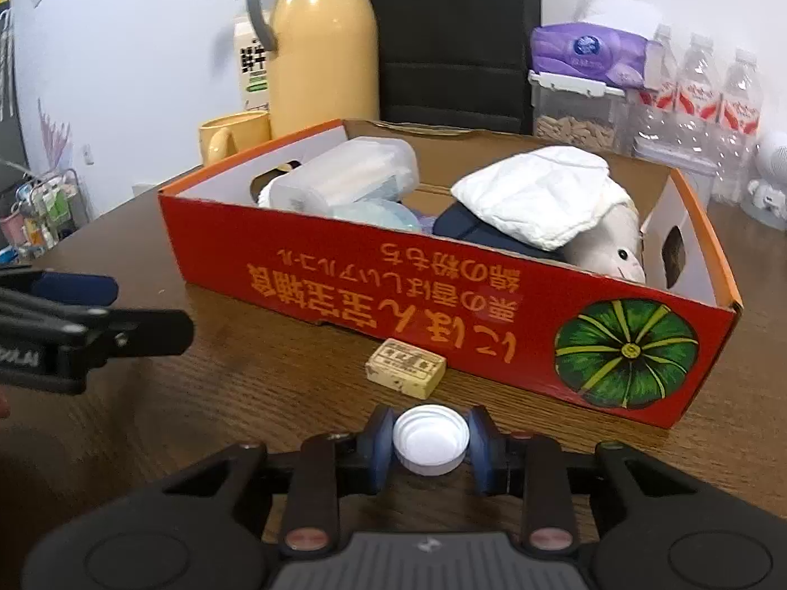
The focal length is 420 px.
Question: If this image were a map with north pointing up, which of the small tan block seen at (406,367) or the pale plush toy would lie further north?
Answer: The pale plush toy.

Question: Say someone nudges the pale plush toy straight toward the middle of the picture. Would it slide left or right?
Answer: Left.

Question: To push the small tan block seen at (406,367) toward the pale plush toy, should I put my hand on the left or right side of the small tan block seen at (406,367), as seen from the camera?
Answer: Left.

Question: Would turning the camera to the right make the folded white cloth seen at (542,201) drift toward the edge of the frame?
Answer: No.

